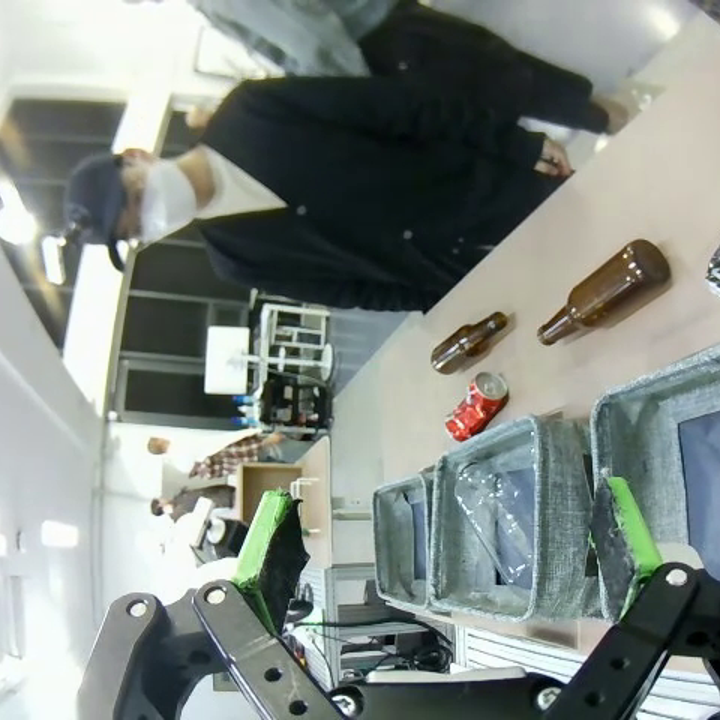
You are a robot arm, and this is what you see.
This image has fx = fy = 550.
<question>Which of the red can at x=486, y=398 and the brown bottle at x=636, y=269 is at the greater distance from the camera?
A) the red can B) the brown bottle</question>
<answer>A) the red can</answer>
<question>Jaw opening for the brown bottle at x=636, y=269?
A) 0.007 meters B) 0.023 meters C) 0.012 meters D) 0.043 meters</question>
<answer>D) 0.043 meters</answer>
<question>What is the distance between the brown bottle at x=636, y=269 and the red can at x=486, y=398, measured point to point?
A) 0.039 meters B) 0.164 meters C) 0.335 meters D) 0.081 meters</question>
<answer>C) 0.335 meters</answer>
